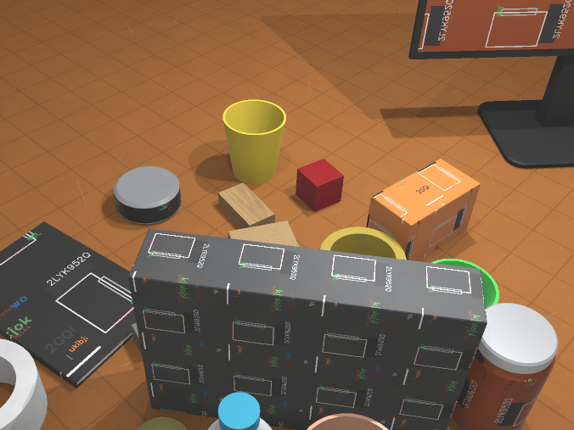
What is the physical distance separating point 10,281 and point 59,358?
13.4cm

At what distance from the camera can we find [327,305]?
20.51 inches

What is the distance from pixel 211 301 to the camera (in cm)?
53.6

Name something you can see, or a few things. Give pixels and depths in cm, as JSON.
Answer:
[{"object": "box", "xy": [424, 209], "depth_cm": 78.1}, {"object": "book", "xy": [53, 301], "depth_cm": 74.4}]

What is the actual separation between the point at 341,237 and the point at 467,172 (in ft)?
0.921

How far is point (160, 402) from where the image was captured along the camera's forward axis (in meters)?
0.648

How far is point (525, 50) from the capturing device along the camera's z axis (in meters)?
0.939

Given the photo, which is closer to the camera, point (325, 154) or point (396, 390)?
point (396, 390)

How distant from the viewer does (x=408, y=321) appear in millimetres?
521

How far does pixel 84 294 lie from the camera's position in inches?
29.64

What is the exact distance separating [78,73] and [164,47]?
167 mm

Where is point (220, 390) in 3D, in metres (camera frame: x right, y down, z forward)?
(-0.062, 0.164, 0.620)

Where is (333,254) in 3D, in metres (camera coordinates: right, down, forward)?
(0.039, 0.033, 0.558)

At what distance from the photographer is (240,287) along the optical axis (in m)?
0.526

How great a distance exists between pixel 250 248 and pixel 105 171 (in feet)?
1.467

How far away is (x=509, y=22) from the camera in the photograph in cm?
90.6
